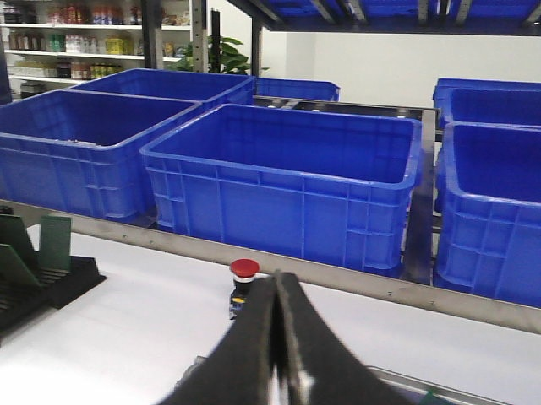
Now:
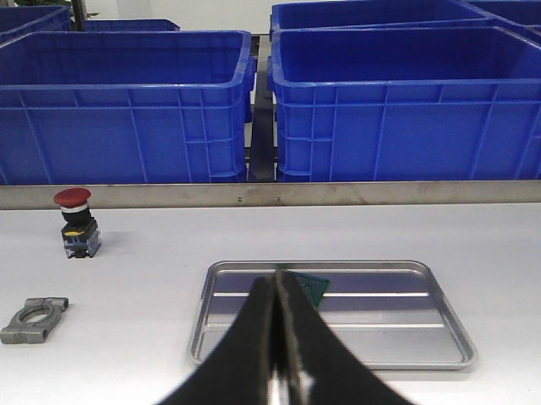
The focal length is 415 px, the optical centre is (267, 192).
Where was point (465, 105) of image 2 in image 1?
out of view
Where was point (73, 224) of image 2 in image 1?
[240, 291]
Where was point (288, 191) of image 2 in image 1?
[444, 298]
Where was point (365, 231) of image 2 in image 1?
[531, 368]
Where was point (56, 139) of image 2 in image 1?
[235, 207]
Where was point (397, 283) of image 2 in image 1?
out of view
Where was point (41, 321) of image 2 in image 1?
hidden
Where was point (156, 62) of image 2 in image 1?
[325, 139]
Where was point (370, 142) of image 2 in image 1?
out of view
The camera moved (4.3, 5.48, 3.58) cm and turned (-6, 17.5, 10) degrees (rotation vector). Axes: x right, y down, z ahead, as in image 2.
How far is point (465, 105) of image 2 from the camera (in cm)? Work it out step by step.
In image 1: out of view, so can't triangulate
Depth ≈ 53.5 cm
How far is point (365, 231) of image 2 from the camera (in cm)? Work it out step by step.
In image 1: (531, 368)
Lens distortion: small
Without the rotation = (531, 368) rotated by (6, -17.5, -10) degrees = (391, 269)
Disparity in y = 269 - 231 = 38 px
Pixels from centre = 269 - 192 = 77 px
Depth = (focal length * move down - pixels from centre * move ahead) / disparity = (415 * 5.48 - 77 * 3.58) / 38 = (2274.2 - 275.66) / 38 = 1998.54 / 38 = 52.6 cm
